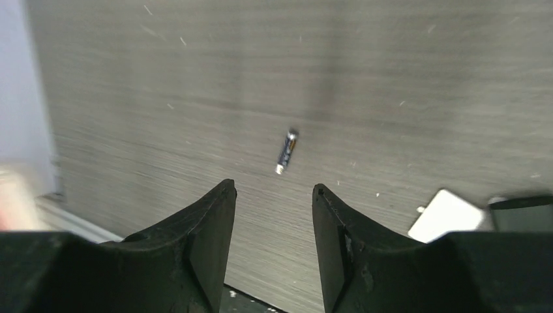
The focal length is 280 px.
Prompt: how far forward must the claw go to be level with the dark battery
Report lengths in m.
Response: 0.096 m

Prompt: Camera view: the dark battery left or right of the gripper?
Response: Right

